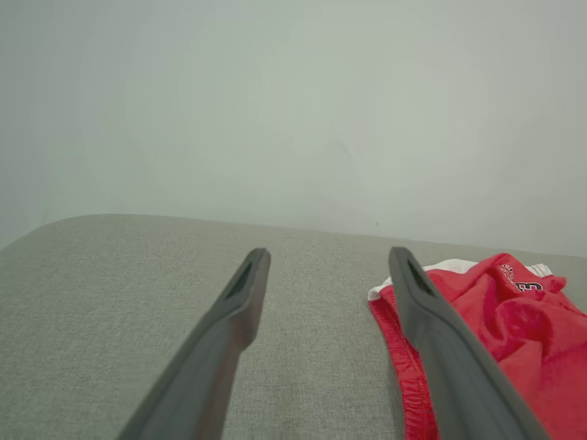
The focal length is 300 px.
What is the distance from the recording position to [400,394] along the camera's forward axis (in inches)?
8.03

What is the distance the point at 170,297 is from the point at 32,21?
1.955 ft

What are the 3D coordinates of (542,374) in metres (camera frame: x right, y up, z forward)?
(0.188, -0.118, 0.210)

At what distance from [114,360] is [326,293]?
0.173 meters

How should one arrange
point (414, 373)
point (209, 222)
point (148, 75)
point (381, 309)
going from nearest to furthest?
point (414, 373), point (381, 309), point (209, 222), point (148, 75)

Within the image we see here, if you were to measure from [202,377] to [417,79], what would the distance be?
0.616 m

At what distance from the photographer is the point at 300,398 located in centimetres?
20.0

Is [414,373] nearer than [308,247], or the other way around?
[414,373]

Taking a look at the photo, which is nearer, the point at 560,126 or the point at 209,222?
the point at 209,222

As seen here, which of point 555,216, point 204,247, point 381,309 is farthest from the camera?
point 555,216

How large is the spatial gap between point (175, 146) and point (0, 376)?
1.594ft

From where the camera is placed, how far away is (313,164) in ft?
2.048

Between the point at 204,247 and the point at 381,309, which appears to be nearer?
the point at 381,309

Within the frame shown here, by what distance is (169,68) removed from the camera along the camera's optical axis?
0.553 metres

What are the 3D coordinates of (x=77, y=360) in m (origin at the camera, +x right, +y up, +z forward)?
(-0.151, -0.098, 0.220)

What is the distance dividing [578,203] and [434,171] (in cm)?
39.5

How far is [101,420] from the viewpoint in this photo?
0.185 meters

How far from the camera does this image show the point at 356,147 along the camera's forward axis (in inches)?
23.84

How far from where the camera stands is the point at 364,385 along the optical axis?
0.208 meters

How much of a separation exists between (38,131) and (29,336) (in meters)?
0.555

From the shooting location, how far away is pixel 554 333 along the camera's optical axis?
0.701ft

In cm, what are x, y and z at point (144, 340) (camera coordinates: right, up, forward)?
(-11.2, -9.0, 23.7)

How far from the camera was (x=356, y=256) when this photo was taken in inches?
13.75
